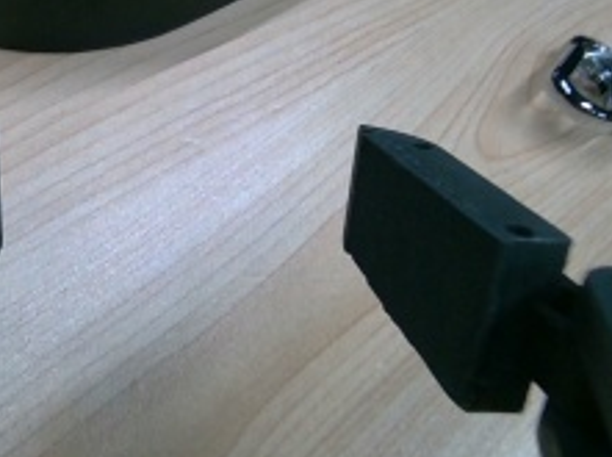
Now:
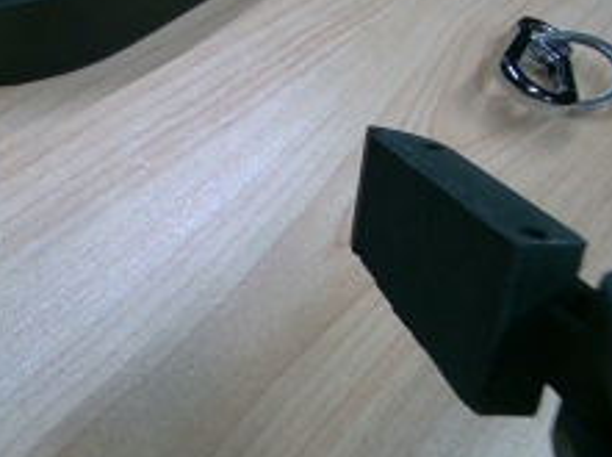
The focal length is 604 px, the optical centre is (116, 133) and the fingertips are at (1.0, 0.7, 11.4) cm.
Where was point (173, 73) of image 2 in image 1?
[225, 56]
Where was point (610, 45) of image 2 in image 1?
out of view
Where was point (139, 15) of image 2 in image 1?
out of view
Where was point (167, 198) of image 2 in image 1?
[214, 176]
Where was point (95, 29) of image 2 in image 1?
[149, 6]
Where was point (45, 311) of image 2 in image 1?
[90, 273]
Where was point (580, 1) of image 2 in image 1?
out of view
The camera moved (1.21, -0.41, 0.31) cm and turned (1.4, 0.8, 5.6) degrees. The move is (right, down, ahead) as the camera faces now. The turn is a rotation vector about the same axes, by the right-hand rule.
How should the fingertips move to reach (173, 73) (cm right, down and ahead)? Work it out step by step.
Same point in image 1: (225, 56)
Lens distortion: small
Corrected for the turn = (225, 56) rotated by (-1.4, -0.8, -5.6) degrees = (209, 61)
Shift in x = 209 - 173 = 36 px
Pixels from centre = 209 - 116 = 93 px
Depth = (focal length * move right - pixels from centre * move ahead) / shift = (604 * 1.21 - 93 * 0.31) / 36 = (730.84 - 28.83) / 36 = 702.01 / 36 = 19.5 cm
Right of the camera = (x - centre x) * depth / focal length = (173 - 116) * 19.5 / 604 = 1.8 cm
Down from the camera = (y - centre y) * depth / focal length = (73 - 133) * 19.5 / 604 = -1.9 cm
Offset = (right, down, depth) - fingertips = (1.8, -1.9, 19.5) - (1.0, 0.7, 11.4) = (0.8, -2.6, 8.1) cm
Is that point where the fingertips would close? no
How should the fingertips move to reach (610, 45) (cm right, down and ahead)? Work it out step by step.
Same point in image 1: out of view, so can't triangulate
Depth ≈ 18.0 cm
Right of the camera ≈ 14.9 cm
Down from the camera ≈ -2.7 cm
Offset = (right, down, depth) - fingertips = (14.9, -2.7, 18.0) - (1.0, 0.7, 11.4) = (13.9, -3.4, 6.6) cm
Is that point where the fingertips would close? no
